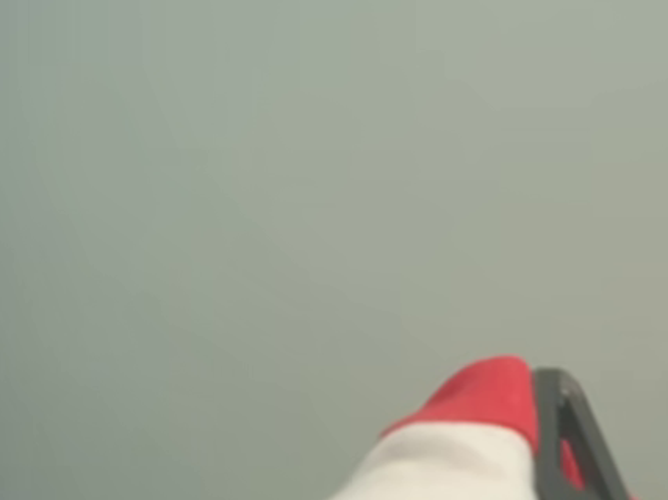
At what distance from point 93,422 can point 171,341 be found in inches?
5.30

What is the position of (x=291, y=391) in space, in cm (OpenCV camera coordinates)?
(-3.5, 12.1, 66.6)

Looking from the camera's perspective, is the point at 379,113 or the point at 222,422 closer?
the point at 379,113

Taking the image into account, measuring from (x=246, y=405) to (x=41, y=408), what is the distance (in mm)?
227

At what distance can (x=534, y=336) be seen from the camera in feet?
1.841

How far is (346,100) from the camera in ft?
1.926

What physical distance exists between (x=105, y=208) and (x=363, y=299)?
0.789ft

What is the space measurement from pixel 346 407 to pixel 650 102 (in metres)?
0.342

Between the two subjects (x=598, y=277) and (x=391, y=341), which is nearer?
(x=598, y=277)

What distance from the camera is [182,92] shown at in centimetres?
64.7

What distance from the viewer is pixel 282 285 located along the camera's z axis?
64.7 cm

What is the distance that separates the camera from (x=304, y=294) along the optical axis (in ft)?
2.099

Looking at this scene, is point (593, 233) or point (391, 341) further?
point (391, 341)

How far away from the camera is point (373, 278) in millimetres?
610

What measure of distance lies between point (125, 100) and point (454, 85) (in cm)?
27.6

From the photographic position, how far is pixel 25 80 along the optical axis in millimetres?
710

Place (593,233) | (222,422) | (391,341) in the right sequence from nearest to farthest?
(593,233)
(391,341)
(222,422)

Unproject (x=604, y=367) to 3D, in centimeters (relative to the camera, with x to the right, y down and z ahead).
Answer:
(20.0, 8.7, 54.1)

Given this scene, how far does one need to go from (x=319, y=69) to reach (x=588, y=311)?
26.7 cm

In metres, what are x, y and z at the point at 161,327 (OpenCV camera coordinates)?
(-0.146, 0.069, 0.709)

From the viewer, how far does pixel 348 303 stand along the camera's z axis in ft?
2.049

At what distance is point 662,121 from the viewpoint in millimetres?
491

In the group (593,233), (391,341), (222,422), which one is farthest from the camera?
(222,422)
